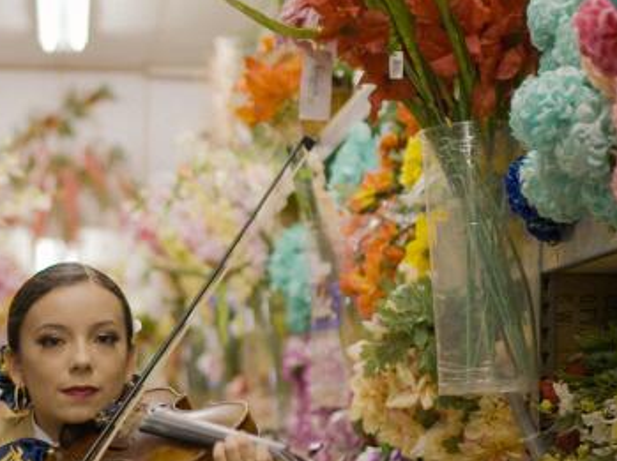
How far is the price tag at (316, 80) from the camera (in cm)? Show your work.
Edge pixels: (316, 45), (314, 125)
Physical size ≈ 13.4 cm
Size in the image = √((316 − 314)² + (125 − 45)²) = 80 px
Focal length ≈ 1520 px
Distance from the camera = focal length × physical size / size in the image = 1520 × 13.4 / 80 = 254.6 cm
